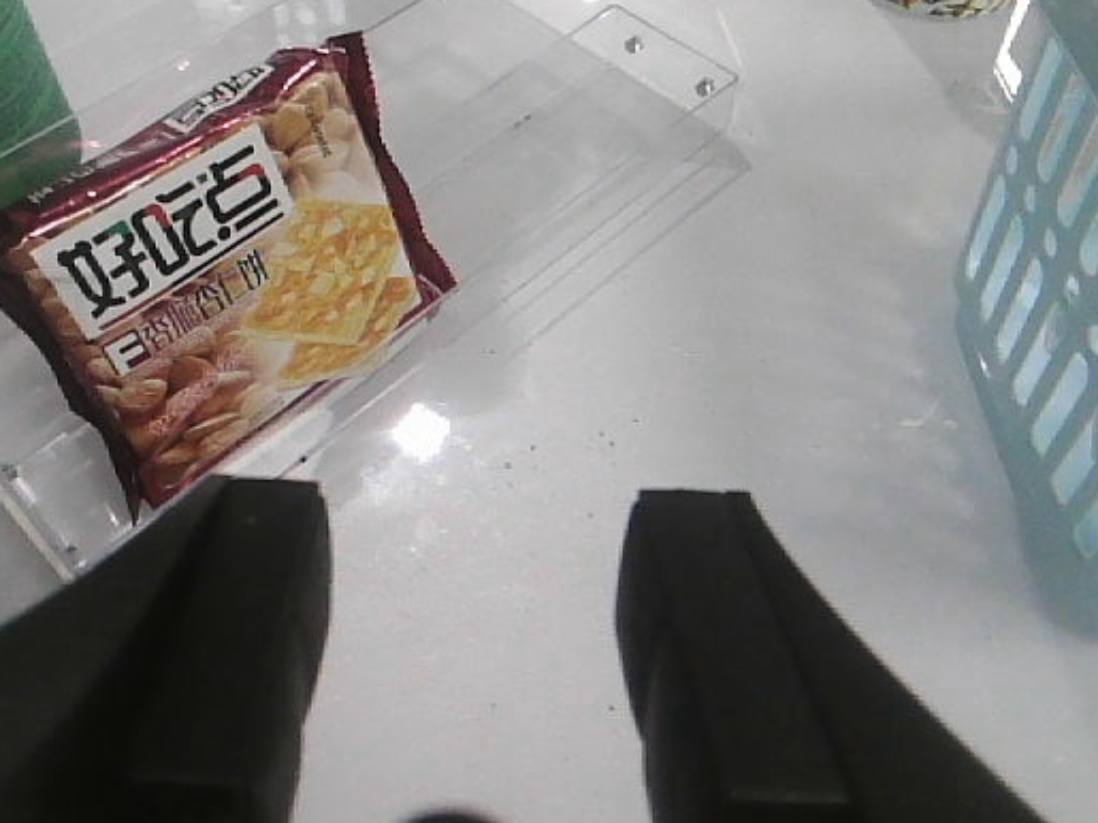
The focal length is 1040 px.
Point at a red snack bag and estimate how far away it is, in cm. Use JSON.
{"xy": [231, 265], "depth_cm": 34.7}
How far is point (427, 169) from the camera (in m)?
0.493
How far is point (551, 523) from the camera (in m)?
0.383
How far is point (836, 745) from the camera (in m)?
0.077
